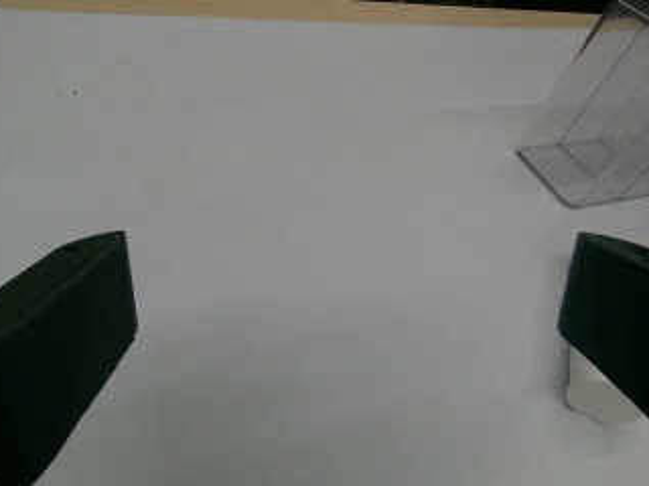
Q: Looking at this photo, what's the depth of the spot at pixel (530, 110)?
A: 34.8 cm
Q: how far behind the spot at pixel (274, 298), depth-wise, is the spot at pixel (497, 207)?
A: 7.2 cm
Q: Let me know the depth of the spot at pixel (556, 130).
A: 28.1 cm
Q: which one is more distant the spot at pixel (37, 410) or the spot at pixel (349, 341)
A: the spot at pixel (349, 341)
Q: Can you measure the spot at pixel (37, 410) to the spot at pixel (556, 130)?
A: 30.4 cm
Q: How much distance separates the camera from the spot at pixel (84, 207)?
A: 20.1 cm
